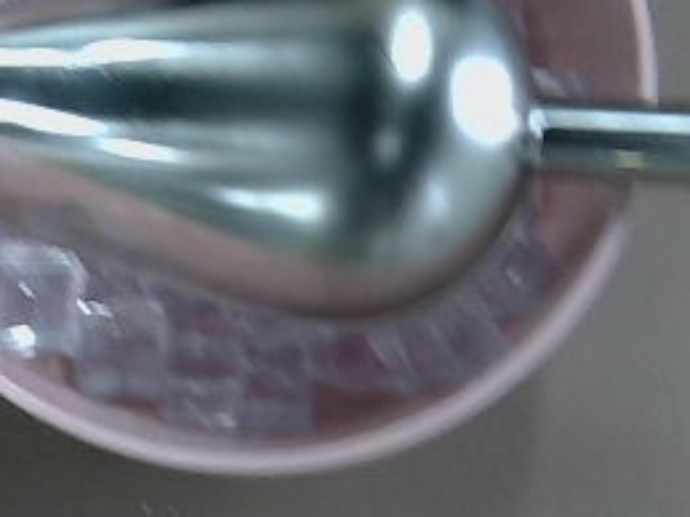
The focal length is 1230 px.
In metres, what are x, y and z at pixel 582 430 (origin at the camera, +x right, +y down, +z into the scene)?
(0.071, 0.052, 0.377)

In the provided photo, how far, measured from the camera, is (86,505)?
1.178 ft

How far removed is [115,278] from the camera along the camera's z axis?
320 mm

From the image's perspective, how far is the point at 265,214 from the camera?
0.29 meters

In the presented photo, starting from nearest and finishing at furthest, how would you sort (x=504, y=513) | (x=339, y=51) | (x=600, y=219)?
(x=339, y=51)
(x=600, y=219)
(x=504, y=513)

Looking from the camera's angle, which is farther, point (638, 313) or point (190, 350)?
point (638, 313)

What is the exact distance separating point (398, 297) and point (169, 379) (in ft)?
0.23

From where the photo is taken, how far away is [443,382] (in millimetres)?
306

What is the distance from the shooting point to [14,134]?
293mm

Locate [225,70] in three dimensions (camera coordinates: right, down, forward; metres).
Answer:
(-0.027, -0.043, 0.282)

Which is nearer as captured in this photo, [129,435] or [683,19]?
[129,435]

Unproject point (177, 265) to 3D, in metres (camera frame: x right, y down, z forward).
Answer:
(-0.041, 0.002, 0.302)

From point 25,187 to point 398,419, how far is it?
11.0 cm

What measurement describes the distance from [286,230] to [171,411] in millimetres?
66

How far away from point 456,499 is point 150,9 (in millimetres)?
171

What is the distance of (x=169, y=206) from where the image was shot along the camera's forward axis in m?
0.29

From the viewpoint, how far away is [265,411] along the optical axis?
320mm

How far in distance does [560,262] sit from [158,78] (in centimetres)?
10.8

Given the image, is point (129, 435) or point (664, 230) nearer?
point (129, 435)

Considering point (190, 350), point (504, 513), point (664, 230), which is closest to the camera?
point (190, 350)

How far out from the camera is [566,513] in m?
0.37

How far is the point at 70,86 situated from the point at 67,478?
0.13 m

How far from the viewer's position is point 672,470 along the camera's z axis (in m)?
0.38
